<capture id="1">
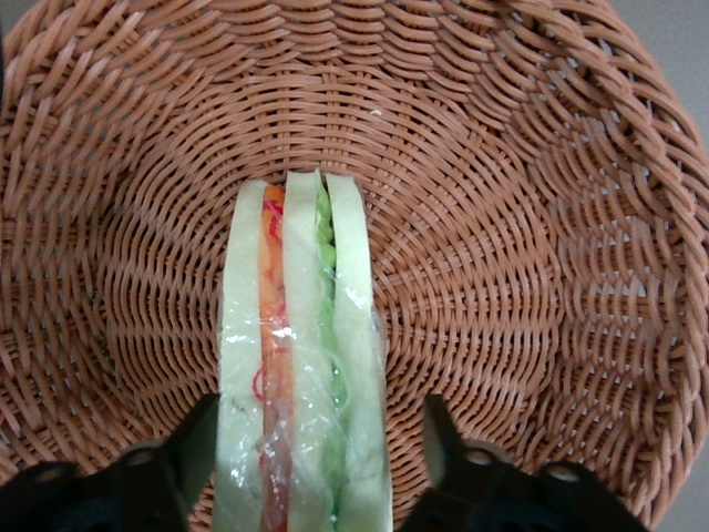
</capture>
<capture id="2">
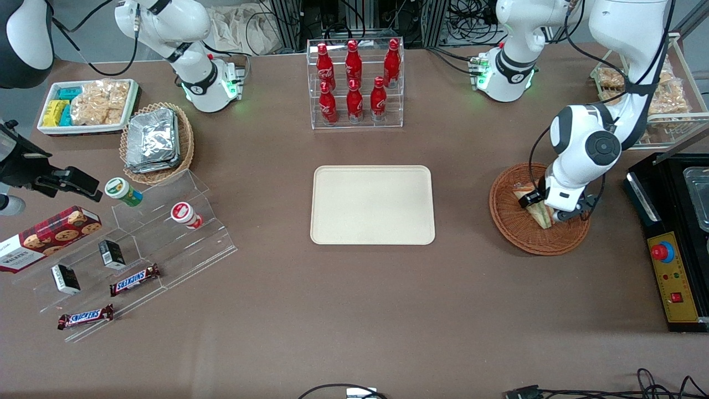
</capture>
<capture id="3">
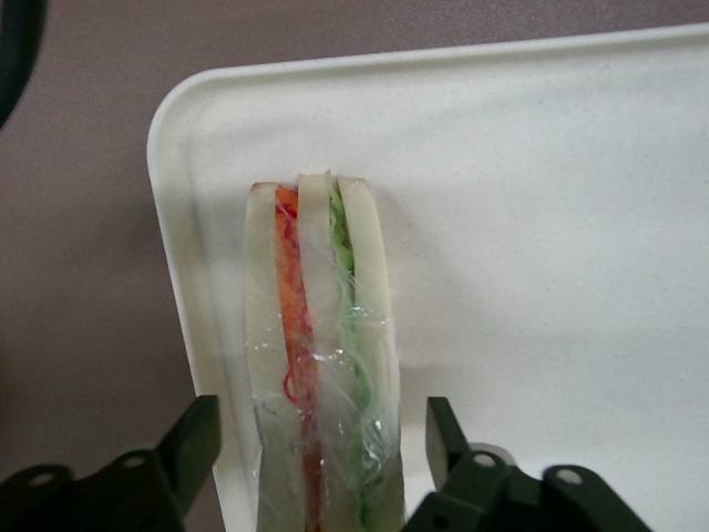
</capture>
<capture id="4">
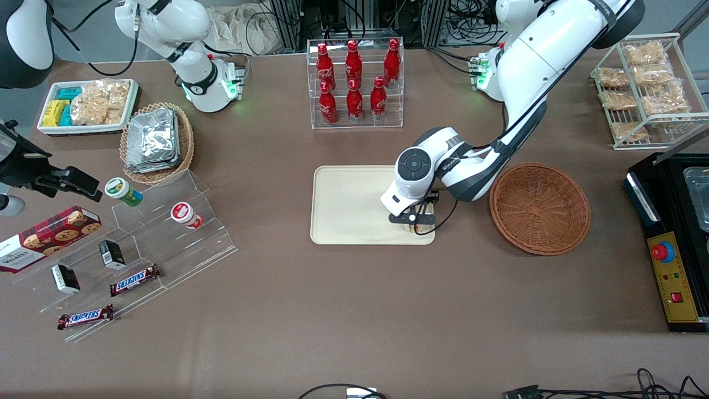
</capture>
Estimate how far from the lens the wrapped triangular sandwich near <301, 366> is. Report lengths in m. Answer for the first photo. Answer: 0.128 metres.
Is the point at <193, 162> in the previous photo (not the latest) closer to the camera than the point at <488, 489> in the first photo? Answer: No.
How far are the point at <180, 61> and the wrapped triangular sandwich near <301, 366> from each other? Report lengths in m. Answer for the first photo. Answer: 0.128 metres.
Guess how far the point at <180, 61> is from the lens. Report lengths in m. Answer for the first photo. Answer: 0.167 metres.
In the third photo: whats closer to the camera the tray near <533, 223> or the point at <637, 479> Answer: The tray near <533, 223>.
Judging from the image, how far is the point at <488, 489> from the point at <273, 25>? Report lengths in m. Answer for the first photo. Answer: 0.166 metres.
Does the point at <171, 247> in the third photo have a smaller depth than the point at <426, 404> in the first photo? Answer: No.
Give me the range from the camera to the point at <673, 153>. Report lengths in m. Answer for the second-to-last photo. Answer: 0.159 metres.
